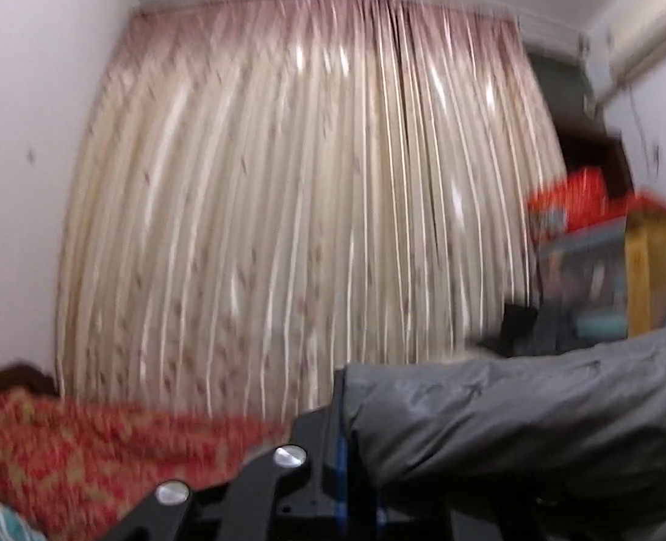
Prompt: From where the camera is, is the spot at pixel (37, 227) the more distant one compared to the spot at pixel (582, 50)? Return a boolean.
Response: False

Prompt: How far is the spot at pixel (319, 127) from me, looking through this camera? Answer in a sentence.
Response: Along the camera's viewing axis, the spot at pixel (319, 127) is 1.52 m out.

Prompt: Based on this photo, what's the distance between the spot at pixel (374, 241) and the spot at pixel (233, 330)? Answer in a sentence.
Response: The distance separating the spot at pixel (374, 241) and the spot at pixel (233, 330) is roughly 0.63 m.

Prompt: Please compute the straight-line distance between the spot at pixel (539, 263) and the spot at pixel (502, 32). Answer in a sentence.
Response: distance from the spot at pixel (539, 263) to the spot at pixel (502, 32) is roughly 1.45 m

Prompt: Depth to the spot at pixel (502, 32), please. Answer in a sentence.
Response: Relative to the camera, the spot at pixel (502, 32) sits at a depth of 1.74 m.

